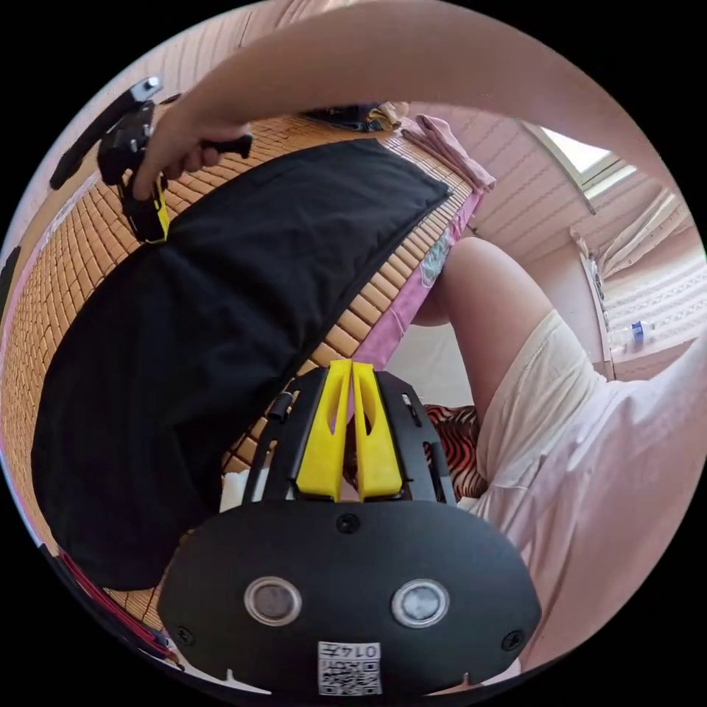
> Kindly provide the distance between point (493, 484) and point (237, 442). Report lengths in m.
0.373 m.
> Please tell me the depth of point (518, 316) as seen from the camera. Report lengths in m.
0.283 m.
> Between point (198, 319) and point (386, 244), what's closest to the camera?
Point (198, 319).
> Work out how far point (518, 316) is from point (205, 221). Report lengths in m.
0.534 m.
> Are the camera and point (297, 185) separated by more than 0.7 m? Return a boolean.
False
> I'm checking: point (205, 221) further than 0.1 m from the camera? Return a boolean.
True
